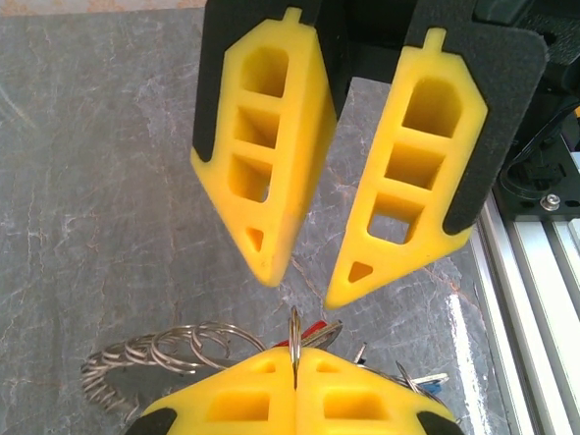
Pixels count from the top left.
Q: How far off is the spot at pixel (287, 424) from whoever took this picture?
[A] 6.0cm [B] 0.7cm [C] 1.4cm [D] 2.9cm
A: A
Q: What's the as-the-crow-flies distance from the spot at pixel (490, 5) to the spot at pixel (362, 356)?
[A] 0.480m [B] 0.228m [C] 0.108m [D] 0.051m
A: B
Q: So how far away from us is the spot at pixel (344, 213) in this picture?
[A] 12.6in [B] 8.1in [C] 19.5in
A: A
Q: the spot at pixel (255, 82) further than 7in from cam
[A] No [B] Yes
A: A
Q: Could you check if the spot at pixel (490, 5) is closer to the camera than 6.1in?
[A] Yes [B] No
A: A
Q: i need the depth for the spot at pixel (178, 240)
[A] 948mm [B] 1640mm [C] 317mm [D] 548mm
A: C
